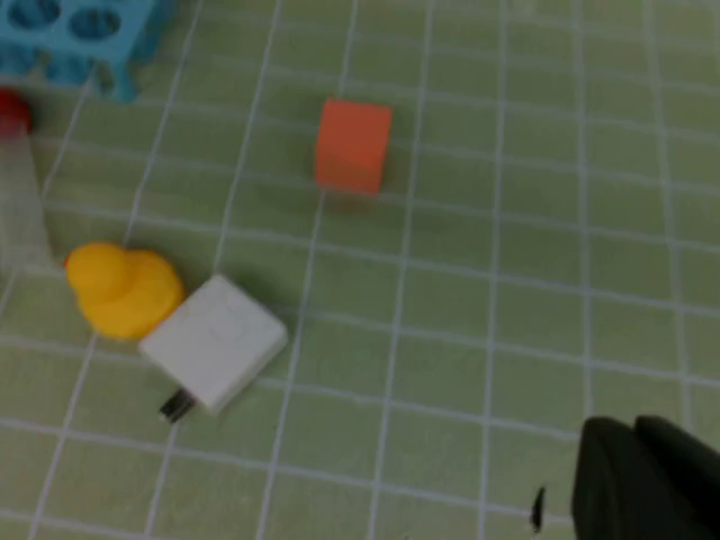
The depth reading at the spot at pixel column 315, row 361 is 351 mm.
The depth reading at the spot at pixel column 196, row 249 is 376 mm.
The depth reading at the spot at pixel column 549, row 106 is 446 mm.
